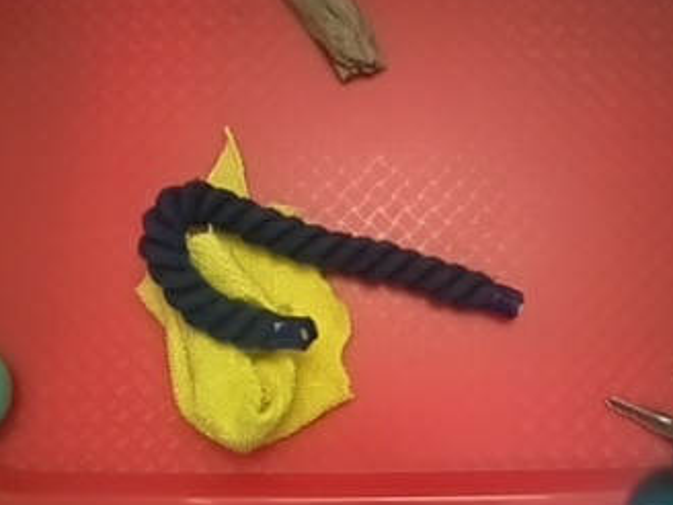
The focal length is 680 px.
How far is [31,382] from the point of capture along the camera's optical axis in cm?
30.4

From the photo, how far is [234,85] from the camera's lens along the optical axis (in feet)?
1.081

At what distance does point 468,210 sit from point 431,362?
0.236 feet

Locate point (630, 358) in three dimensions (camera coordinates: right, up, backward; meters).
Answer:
(0.133, -0.047, -0.295)

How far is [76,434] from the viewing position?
29.8 centimetres

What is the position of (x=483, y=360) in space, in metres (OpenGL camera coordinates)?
(0.065, -0.047, -0.298)

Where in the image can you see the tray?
[368,493]

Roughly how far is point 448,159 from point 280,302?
4.02 inches

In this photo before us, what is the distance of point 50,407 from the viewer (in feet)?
0.987

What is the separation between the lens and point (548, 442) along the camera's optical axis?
0.947 feet

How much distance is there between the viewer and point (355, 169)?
1.045ft

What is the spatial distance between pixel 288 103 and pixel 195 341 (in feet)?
0.390

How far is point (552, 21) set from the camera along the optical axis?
32.9 centimetres

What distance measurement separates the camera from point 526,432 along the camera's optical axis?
0.952ft

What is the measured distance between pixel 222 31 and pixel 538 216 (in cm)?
17.3
